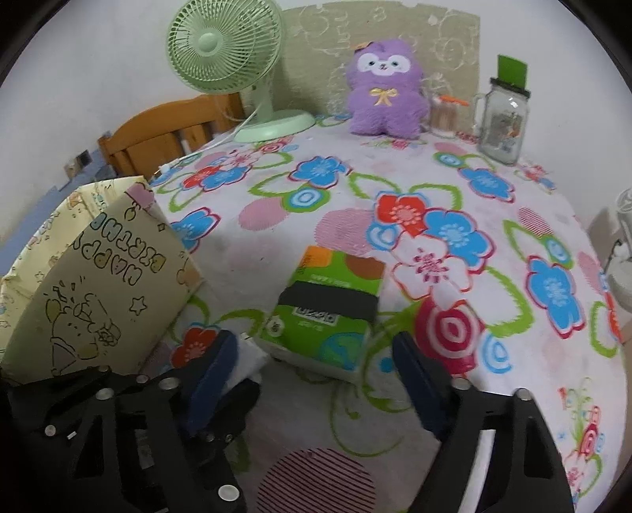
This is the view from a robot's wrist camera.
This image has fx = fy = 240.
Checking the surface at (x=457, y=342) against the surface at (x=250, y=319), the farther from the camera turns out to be the surface at (x=250, y=319).
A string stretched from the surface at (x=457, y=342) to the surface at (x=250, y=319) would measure 5 inches.
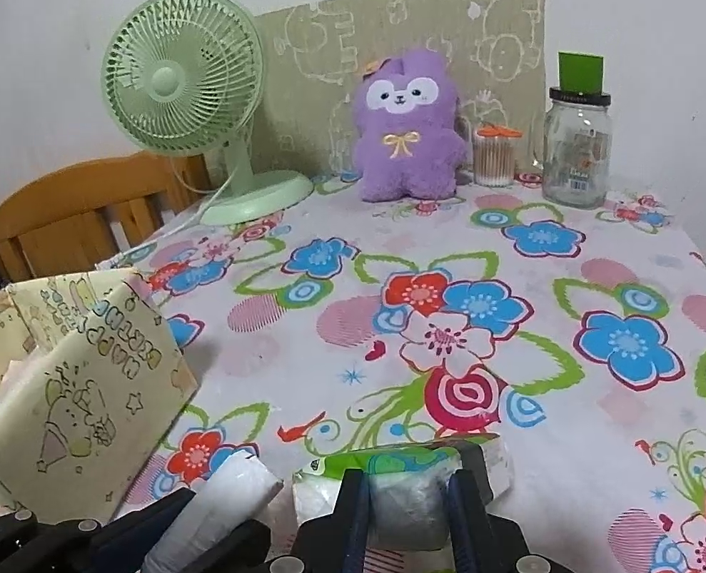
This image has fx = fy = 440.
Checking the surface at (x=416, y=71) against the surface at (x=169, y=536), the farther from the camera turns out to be the surface at (x=416, y=71).
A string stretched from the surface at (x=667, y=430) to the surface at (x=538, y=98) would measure 20 inches.
